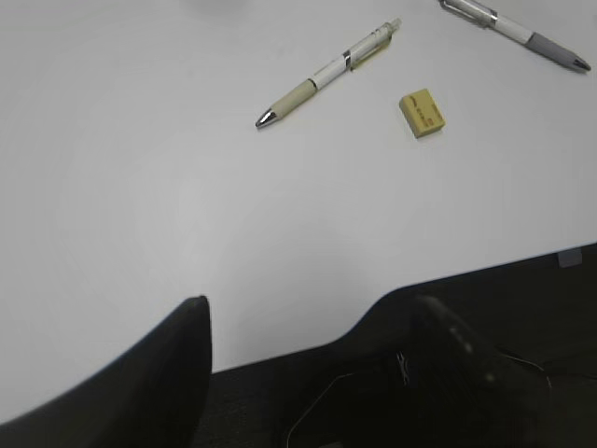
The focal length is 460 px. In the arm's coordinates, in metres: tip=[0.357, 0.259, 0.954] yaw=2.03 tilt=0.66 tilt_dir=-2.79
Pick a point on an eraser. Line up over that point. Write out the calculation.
Eraser: pixel (422, 112)
Spot straight below the gripper: (277, 340)
Error right in the picture ≈ 0.102 m
Error up in the picture ≈ 0.164 m
Picture right, in the arm's axes = (cos(yaw), sin(yaw)) = (cos(2.03), sin(2.03)) = (-0.443, 0.896)
Picture up, in the arm's axes = (-sin(yaw), cos(yaw)) = (-0.896, -0.443)
Move = error right · picture right + error up · picture up = 0.102 · (-0.443, 0.896) + 0.164 · (-0.896, -0.443) = (-0.192, 0.019) m
New position = tip + move = (0.357, 0.259) + (-0.192, 0.019) = (0.165, 0.278) m
Distance to move = √((-0.192)² + 0.019²) = 0.193 m
Lined up before the move (within 0.02 m)? 0.193 ≥ 0.02, so no
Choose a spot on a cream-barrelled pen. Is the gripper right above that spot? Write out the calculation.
Cream-barrelled pen: pixel (380, 37)
Spot straight below the gripper: (277, 340)
Error right in the picture ≈ 0.074 m
Error up in the picture ≈ 0.228 m
Picture right, in the arm's axes = (cos(yaw), sin(yaw)) = (cos(2.03), sin(2.03)) = (-0.443, 0.896)
Picture up, in the arm's axes = (-sin(yaw), cos(yaw)) = (-0.896, -0.443)
Move = error right · picture right + error up · picture up = 0.074 · (-0.443, 0.896) + 0.228 · (-0.896, -0.443) = (-0.237, -0.035) m
New position = tip + move = (0.357, 0.259) + (-0.237, -0.035) = (0.120, 0.224) m
Distance to move = √((-0.237)² + (-0.035)²) = 0.240 m
Lined up (within 0.02 m)? 0.240 ≥ 0.02, so no
